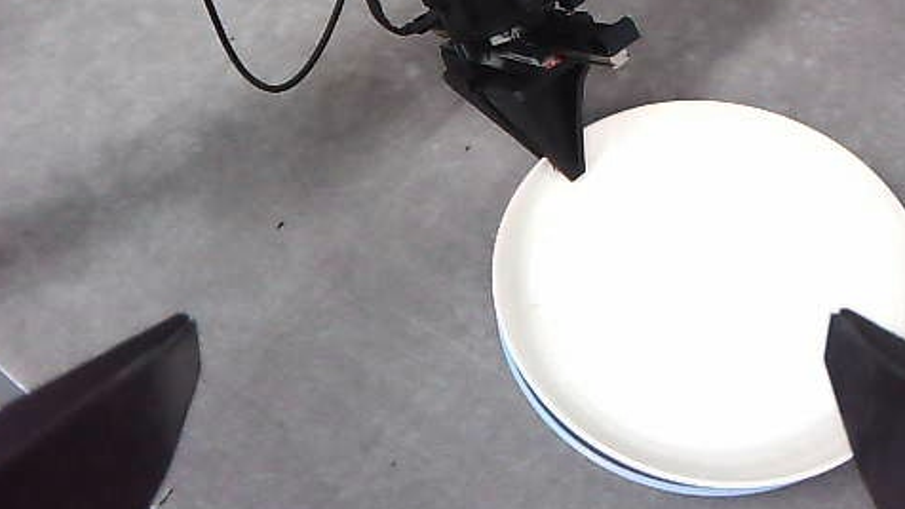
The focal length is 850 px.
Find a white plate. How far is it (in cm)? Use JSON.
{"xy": [672, 283], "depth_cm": 44.3}
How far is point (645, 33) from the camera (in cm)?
56.6
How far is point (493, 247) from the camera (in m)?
0.482
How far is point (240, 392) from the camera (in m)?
0.451
